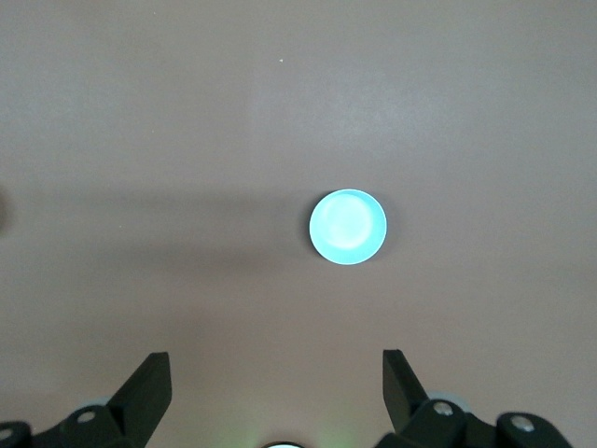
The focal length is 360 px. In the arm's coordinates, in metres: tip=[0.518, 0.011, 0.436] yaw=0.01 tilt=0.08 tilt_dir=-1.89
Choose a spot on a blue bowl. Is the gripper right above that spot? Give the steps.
Blue bowl: at (347, 227)
Going straight down, the gripper lands at: (298, 210)
Gap right in the picture ≈ 0.080 m
Gap up in the picture ≈ -0.027 m
Picture right, in the arm's axes = (cos(yaw), sin(yaw)) = (cos(0.01), sin(0.01)) = (1.000, 0.010)
Picture up, in the arm's axes = (-sin(yaw), cos(yaw)) = (-0.010, 1.000)
Move = gap right × picture right + gap up × picture up = 0.080 × (1.000, 0.010) + (-0.027) × (-0.010, 1.000) = (0.080, -0.026) m
Goal = tip + move = (0.518, 0.011) + (0.080, -0.026) = (0.598, -0.015) m
Length of the move = √(0.080² + (-0.026)²) = 0.084 m
Lined up (within 0.02 m)? 0.084 ≥ 0.02, so no
